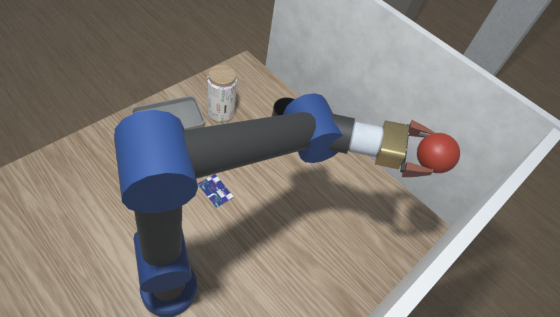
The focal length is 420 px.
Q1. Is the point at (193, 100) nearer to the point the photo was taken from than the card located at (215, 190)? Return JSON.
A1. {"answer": false}

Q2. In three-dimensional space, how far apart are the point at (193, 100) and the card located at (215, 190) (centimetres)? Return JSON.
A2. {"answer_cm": 31.0}

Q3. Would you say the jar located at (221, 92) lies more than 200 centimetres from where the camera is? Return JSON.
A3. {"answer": false}

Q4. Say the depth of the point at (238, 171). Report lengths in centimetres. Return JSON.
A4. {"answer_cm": 110.1}

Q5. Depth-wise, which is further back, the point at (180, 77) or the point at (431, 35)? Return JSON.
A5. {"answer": "point at (180, 77)"}

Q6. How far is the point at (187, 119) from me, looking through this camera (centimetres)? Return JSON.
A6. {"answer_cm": 117.5}

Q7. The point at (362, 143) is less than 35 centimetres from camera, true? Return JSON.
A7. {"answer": false}

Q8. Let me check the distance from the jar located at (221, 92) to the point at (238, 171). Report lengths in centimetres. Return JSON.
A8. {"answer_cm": 21.2}

